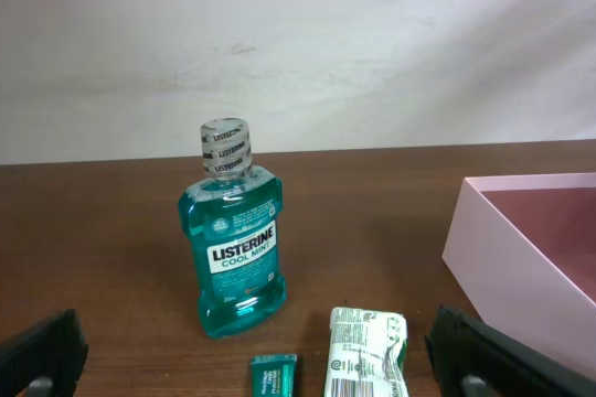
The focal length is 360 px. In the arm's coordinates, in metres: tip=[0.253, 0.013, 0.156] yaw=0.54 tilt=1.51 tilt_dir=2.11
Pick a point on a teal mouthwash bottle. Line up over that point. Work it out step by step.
Teal mouthwash bottle: at (232, 245)
Where the gripper would land: below the image
Gap right in the image: about -0.021 m
Gap up in the image: about 0.135 m
Image right, in the arm's axes = (cos(yaw), sin(yaw)) = (cos(0.54), sin(0.54)) = (0.858, 0.514)
Image up, in the arm's axes = (-sin(yaw), cos(yaw)) = (-0.514, 0.858)
Move = gap right * image right + gap up * image up = -0.021 * (0.858, 0.514) + 0.135 * (-0.514, 0.858) = (-0.087, 0.105) m
Target = tip + move = (0.253, 0.013) + (-0.087, 0.105) = (0.166, 0.118) m
Length of the move = sqrt((-0.087)^2 + 0.105^2) = 0.136 m
Lined up already (within 0.02 m)? 0.136 >= 0.02, so no
